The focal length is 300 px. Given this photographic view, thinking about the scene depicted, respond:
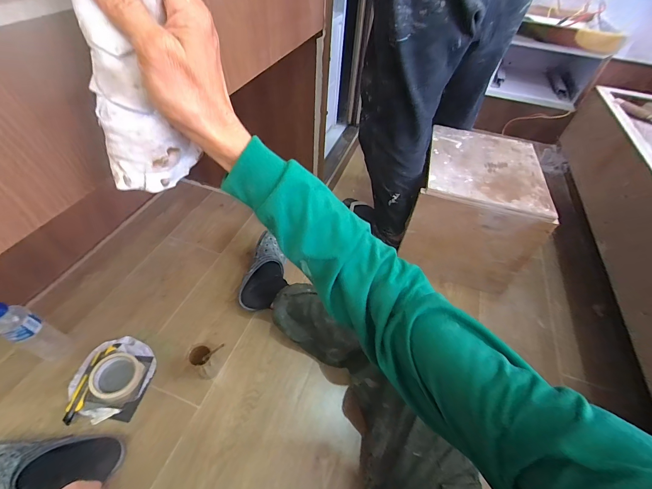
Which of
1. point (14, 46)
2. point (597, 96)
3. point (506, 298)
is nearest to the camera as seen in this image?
point (14, 46)

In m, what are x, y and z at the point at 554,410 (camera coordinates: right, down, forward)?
(0.154, 0.112, 0.202)

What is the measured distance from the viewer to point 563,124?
3.947ft

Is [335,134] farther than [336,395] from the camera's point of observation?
Yes

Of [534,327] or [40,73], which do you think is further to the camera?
[534,327]

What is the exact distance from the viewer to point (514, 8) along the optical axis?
0.637m

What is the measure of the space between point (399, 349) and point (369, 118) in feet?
2.154

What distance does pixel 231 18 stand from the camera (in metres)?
0.392

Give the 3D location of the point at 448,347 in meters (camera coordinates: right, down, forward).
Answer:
(0.109, 0.091, 0.266)

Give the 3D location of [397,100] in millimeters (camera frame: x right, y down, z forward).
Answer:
(163, -327, 681)

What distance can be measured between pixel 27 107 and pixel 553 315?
1154 millimetres

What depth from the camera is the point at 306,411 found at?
69.2cm

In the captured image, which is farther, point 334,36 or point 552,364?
point 334,36

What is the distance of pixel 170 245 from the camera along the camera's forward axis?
3.266 ft

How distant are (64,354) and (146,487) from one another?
37.2 cm

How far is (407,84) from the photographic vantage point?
651 mm

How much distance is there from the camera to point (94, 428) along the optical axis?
0.638m

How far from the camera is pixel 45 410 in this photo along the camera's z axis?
0.638 metres

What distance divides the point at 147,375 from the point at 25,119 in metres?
0.657

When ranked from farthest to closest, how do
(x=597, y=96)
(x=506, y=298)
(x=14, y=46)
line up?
(x=597, y=96) > (x=506, y=298) > (x=14, y=46)

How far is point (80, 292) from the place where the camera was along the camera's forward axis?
84.6 centimetres

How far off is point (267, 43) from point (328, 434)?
77.2 cm

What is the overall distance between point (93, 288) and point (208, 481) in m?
0.618
